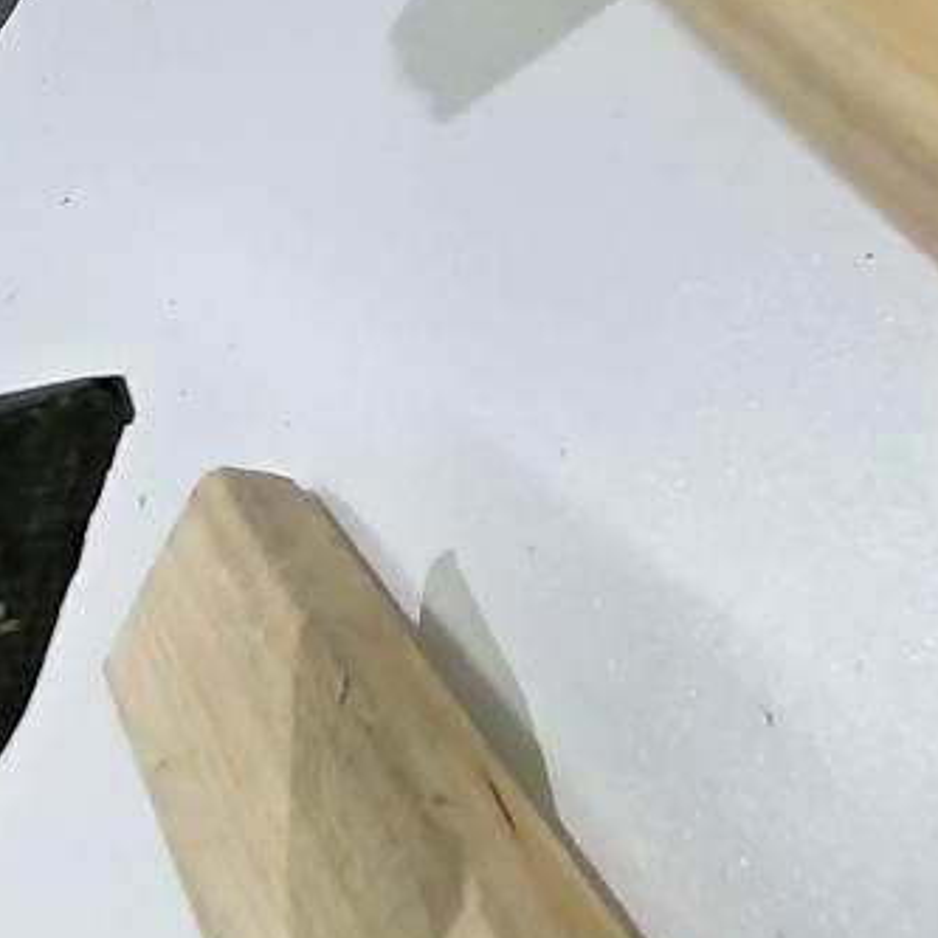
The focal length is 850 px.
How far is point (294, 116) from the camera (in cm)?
23.0
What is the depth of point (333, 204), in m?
0.20
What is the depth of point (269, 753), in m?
0.12
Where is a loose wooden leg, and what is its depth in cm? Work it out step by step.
Location: (353, 795)
Edge pixels: (199, 919), (479, 730)
Size in the image = √((479 - 199)² + (919 - 730)²) = 338 px
Real size ≈ 4.8 cm
Distance from the camera = focal length × real size / size in the image = 850 × 4.8 / 338 = 12.1 cm
